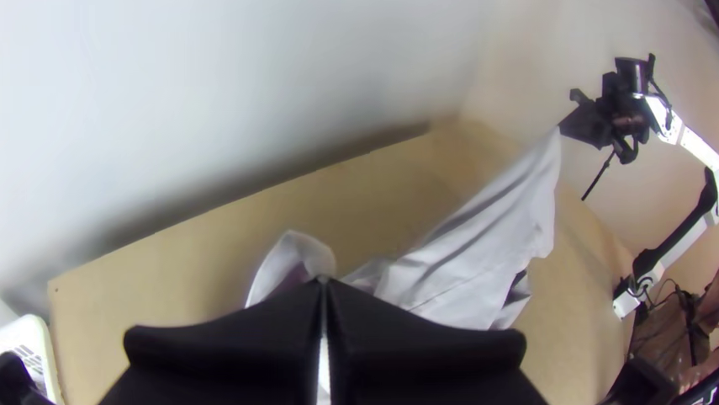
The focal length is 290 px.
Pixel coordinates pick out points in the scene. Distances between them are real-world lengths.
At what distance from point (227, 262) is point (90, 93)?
1.335ft

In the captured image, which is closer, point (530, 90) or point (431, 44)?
point (431, 44)

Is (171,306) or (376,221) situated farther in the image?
(376,221)

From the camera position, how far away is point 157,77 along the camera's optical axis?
40.4cm

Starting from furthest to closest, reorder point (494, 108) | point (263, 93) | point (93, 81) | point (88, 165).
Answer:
point (494, 108) → point (263, 93) → point (88, 165) → point (93, 81)

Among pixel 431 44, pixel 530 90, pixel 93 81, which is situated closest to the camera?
pixel 93 81

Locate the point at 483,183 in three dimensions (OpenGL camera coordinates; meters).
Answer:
(0.293, 0.046, -0.641)

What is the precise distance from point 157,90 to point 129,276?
0.344 metres

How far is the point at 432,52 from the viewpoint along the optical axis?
85.1 centimetres

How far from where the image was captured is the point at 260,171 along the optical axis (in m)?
0.728

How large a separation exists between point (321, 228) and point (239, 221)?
5.32 inches

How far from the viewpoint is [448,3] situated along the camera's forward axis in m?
0.739

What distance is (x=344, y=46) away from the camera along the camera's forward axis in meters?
0.637

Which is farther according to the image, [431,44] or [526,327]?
[431,44]

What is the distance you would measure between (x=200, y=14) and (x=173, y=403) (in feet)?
1.867

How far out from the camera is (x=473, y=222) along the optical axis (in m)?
0.283

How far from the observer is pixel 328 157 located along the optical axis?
86.8 cm

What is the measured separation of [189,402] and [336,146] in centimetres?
85.4

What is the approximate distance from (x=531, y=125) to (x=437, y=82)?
0.520 metres

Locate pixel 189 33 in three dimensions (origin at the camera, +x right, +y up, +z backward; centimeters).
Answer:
(-29.4, 31.3, -39.2)

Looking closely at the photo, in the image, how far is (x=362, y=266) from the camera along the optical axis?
1.372 feet

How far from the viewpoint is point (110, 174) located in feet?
1.437

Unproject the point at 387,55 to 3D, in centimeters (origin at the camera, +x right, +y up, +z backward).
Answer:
(8.8, 41.1, -74.5)
